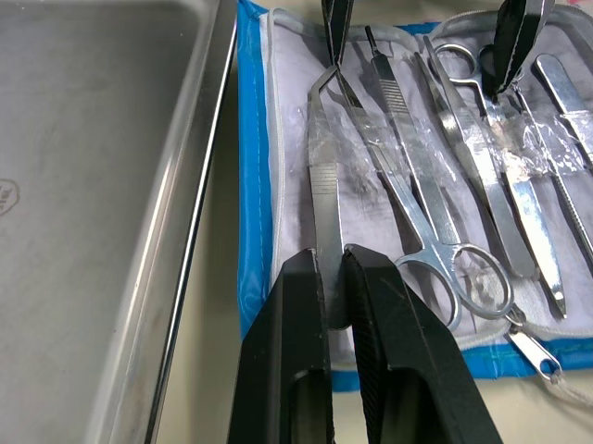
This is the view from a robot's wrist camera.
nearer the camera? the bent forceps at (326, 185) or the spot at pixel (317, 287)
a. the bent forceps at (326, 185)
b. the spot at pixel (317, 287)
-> b
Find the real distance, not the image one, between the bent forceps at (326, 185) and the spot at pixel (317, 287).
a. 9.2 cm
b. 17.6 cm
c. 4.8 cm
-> c
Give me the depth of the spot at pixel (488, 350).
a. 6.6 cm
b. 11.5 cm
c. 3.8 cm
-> b
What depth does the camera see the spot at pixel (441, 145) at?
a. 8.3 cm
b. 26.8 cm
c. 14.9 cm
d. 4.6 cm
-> c
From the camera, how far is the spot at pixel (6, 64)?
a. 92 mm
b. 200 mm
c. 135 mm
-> b
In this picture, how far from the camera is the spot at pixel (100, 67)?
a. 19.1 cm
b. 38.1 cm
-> a
